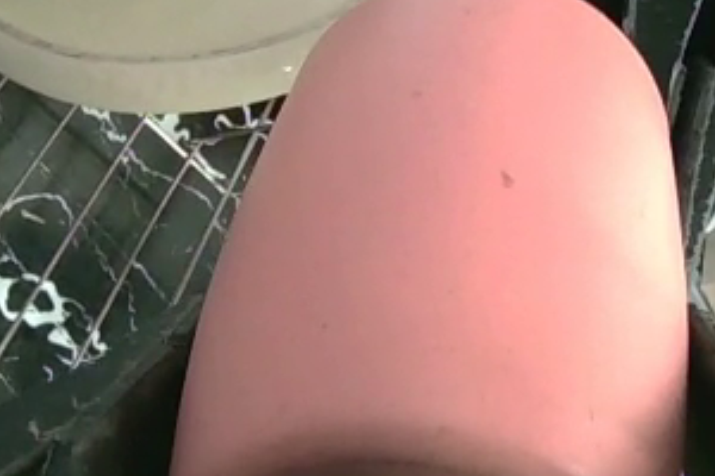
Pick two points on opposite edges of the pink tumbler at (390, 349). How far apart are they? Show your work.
Physical size ≈ 5.7 cm
Endpoints: (200, 323), (682, 391)
Size in the image = √((682 - 200)² + (391 - 323)²) = 487 px
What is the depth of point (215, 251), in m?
0.491
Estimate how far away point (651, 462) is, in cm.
10.0
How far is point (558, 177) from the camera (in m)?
0.117
